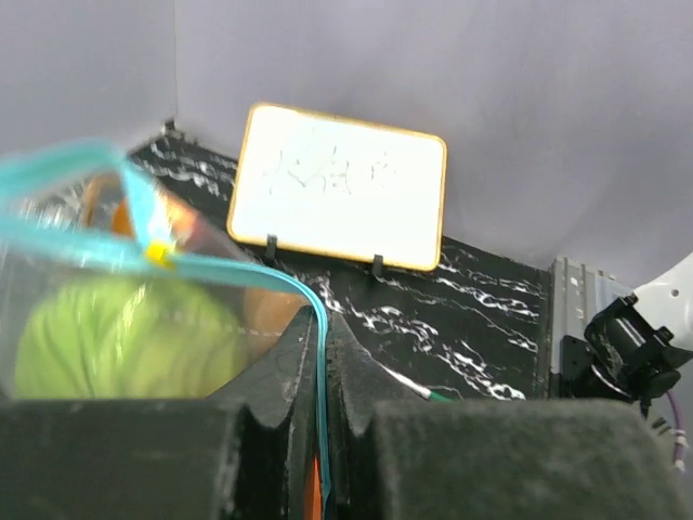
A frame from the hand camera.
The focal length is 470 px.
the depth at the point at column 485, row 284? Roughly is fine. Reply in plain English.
702 mm.
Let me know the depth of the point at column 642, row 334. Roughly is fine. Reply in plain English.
The camera is 461 mm from the point at column 642, row 334.
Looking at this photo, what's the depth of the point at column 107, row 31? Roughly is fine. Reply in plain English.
Close to 671 mm.
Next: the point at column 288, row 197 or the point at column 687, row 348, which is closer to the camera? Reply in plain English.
The point at column 687, row 348, by the look of it.
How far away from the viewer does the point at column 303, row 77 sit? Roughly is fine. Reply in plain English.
Somewhere near 760 mm.
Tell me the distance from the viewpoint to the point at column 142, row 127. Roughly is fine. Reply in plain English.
The point at column 142, row 127 sits about 821 mm away.
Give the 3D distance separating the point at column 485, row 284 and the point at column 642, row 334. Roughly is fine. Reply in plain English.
Around 256 mm, point to point.
